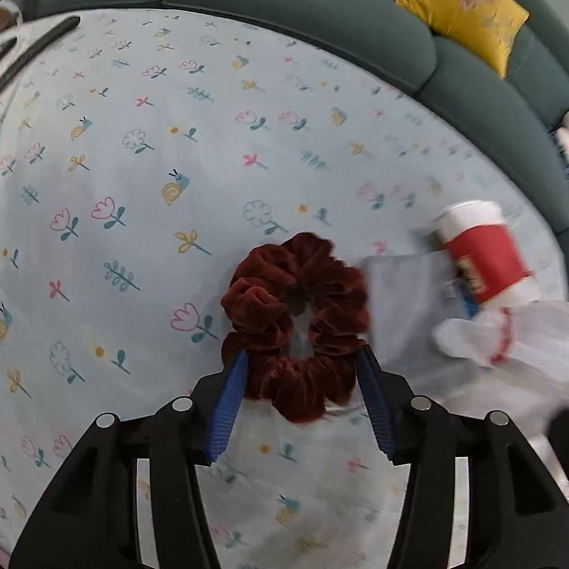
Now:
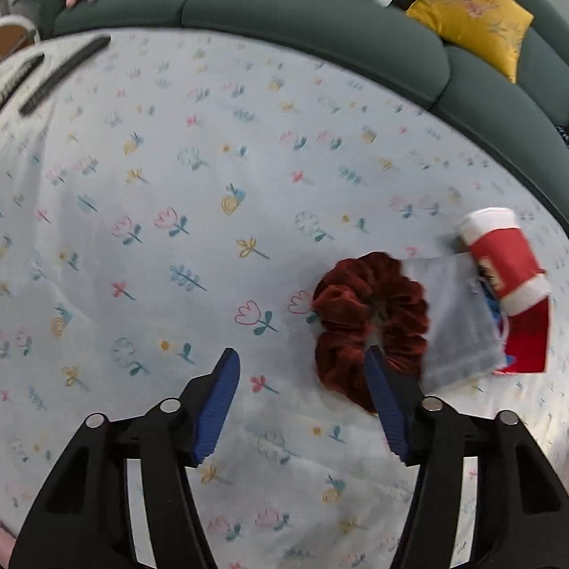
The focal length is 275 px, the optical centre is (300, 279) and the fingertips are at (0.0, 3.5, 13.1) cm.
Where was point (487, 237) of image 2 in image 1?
[468, 233]
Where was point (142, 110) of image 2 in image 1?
[95, 92]
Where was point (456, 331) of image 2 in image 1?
[428, 338]
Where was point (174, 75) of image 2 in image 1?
[134, 54]
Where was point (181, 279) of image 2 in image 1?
[115, 277]
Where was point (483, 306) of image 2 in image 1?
[461, 312]
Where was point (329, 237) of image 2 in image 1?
[282, 230]
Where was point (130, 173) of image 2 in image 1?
[73, 161]
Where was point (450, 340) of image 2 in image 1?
[421, 347]
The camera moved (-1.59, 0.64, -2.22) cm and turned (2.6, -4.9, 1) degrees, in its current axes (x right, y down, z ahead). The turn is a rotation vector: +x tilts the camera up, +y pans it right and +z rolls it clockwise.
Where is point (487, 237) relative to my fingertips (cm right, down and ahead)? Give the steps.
Same point in image 1: (468, 233)
Lens distortion: too large to triangulate
Depth ≈ 17.2 cm
Right of the camera ≈ 14.2 cm
Down from the camera ≈ -3.2 cm
Offset = (right, down, depth) − fingertips = (14.2, -3.2, 17.2) − (0.0, 3.5, 13.1) = (14.2, -6.7, 4.1) cm
Would closing now pinch that exact spot? no
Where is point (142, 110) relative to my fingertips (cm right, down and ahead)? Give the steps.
Same point in image 1: (95, 92)
Lens distortion: too large to triangulate
Depth ≈ 17.0 cm
Right of the camera ≈ -13.3 cm
Down from the camera ≈ -14.2 cm
Offset = (right, down, depth) − fingertips = (-13.3, -14.2, 17.0) − (0.0, 3.5, 13.1) = (-13.3, -17.7, 3.9) cm
Would closing now pinch that exact spot? no
